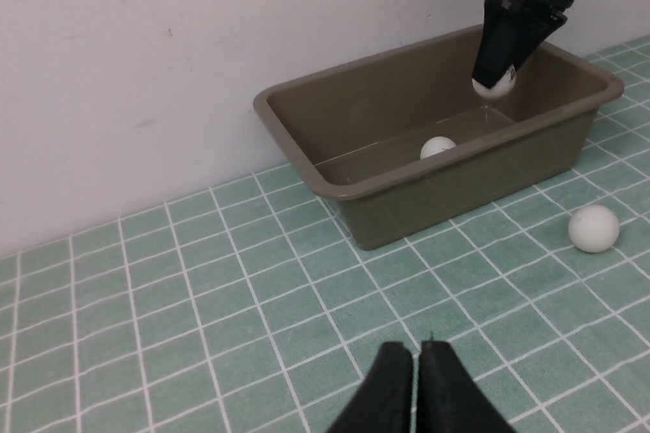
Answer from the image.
**Question:** Estimate the distance from the camera to the small matte white ball near x=592, y=224. Measure in centimetres. Leave out the unit.
**Answer:** 47.6

**Question:** 2.6cm of clearance, enough for the small matte white ball near x=592, y=224? True or false?
**Answer:** False

